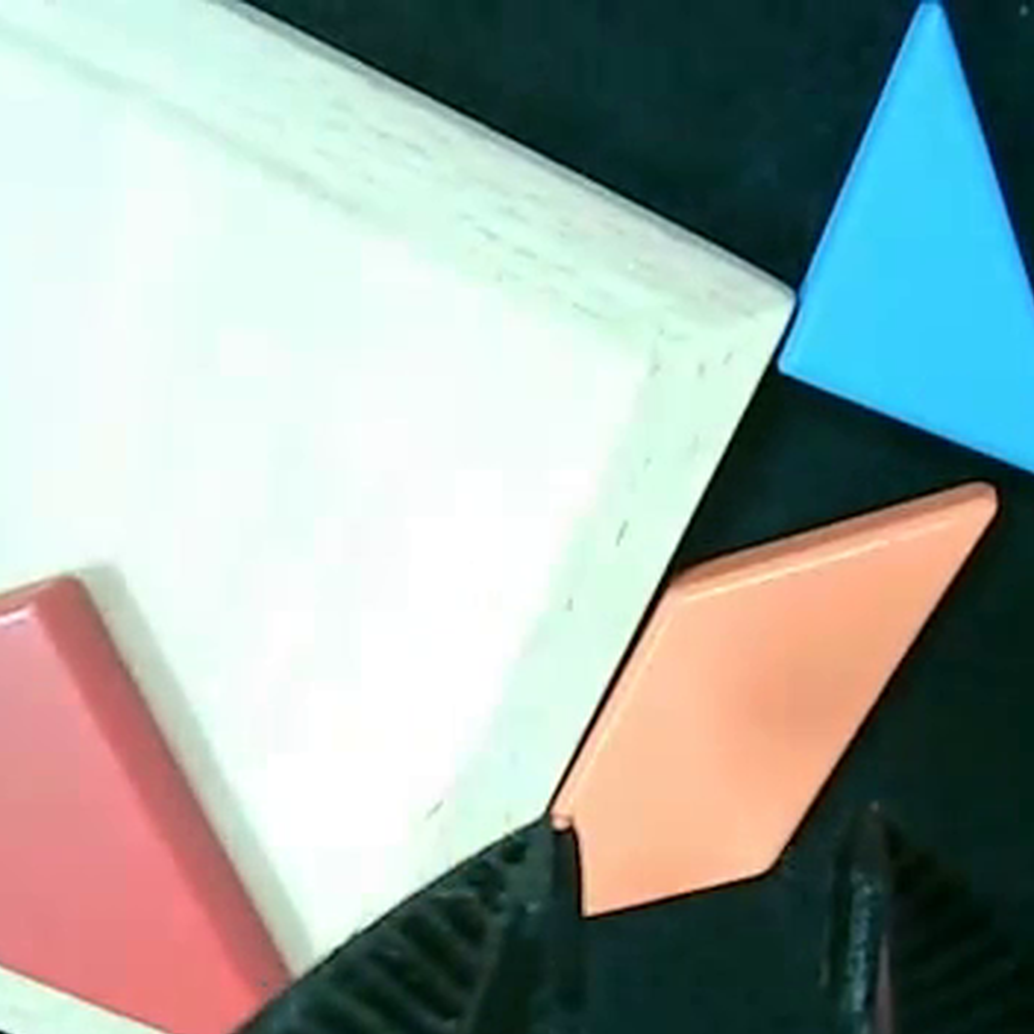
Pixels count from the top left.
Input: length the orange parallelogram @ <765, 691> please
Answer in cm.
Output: About 5.5cm
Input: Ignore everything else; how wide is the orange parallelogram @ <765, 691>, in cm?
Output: About 2.6cm
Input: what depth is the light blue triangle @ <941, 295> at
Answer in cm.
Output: About 12.6cm
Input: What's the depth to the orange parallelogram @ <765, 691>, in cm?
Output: About 14.6cm
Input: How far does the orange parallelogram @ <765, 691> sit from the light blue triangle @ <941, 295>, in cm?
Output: About 4.5cm
